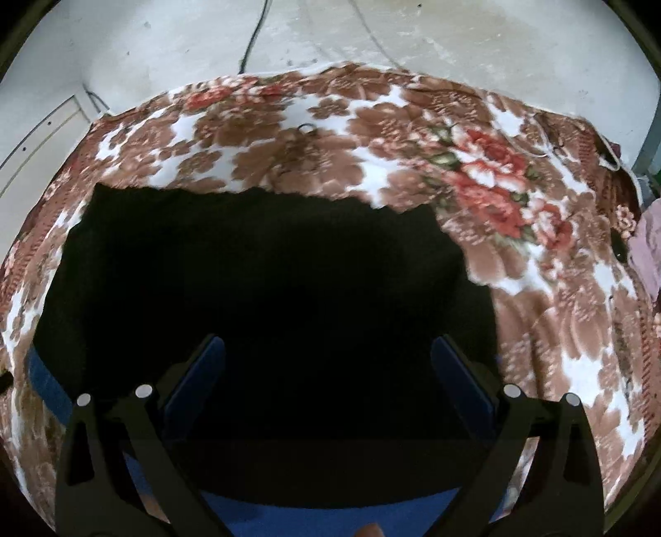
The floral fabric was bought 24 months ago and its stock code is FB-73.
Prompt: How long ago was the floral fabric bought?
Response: It was bought 24 months ago.

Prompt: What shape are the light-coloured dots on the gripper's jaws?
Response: Round

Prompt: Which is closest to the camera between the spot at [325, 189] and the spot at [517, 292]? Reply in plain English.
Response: In the comparison between the spot at [325, 189] and the spot at [517, 292], the closer to the camera is the spot at [517, 292].

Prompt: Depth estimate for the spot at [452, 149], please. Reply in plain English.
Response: The estimated depth of the spot at [452, 149] from the camera is 38.1 cm.

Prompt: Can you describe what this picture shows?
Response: A wide-angle view shows black gripper jaws over a dark cloth with blue edges, lying on a brown, white and red floral fabric on a pale floor.

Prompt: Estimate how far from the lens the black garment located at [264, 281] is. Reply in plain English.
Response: Relative to the camera, the black garment located at [264, 281] sits at a depth of 19.0 cm.

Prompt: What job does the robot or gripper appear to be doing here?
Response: Handling or folding cloth

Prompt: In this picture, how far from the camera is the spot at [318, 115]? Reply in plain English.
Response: The spot at [318, 115] is at a depth of 43.5 cm.

